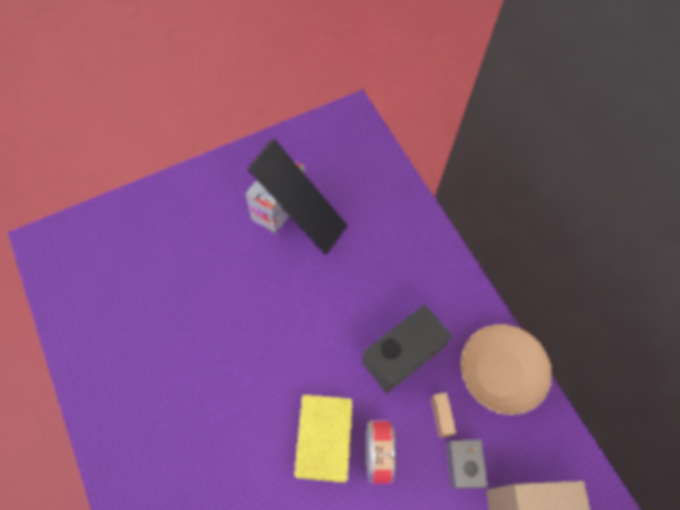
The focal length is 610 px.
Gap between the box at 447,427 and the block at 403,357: 4.7 cm
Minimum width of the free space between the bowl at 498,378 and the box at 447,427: 3.3 cm
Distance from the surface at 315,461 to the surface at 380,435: 10.7 cm
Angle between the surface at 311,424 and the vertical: 90°
